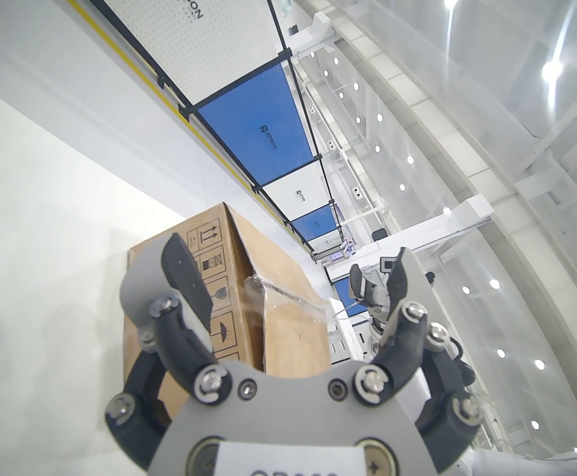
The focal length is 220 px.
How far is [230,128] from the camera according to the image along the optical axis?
2.365 metres

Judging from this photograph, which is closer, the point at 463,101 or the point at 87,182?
the point at 87,182

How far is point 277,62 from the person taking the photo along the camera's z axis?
1.926 meters

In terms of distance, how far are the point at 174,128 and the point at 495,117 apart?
8.533 m

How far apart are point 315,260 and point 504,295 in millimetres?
6572

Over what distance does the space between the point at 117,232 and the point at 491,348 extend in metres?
11.204

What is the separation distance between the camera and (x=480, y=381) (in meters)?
7.272

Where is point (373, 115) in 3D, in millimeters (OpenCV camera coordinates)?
(3308, -5176, 8938)

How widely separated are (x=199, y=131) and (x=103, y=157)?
141.9 cm

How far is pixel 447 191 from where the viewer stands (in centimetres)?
778.5

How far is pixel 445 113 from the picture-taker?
740.3cm

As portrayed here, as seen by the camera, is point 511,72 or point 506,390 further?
point 506,390

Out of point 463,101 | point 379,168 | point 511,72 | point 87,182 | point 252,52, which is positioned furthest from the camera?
point 379,168

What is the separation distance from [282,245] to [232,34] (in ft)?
9.156

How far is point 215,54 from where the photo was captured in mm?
1729

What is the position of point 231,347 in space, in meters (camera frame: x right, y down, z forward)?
(-0.059, 0.103, 0.200)

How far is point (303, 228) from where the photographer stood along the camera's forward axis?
5.028 meters

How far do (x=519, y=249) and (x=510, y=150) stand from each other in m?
2.961

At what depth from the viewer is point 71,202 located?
0.244 meters

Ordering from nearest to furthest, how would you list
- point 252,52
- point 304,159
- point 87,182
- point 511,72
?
point 87,182
point 252,52
point 304,159
point 511,72

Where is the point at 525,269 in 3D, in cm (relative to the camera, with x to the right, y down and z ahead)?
(702.0, 96.7, 604.6)

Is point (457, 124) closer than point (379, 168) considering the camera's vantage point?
Yes

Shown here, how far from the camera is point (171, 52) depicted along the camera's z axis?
162.2 cm
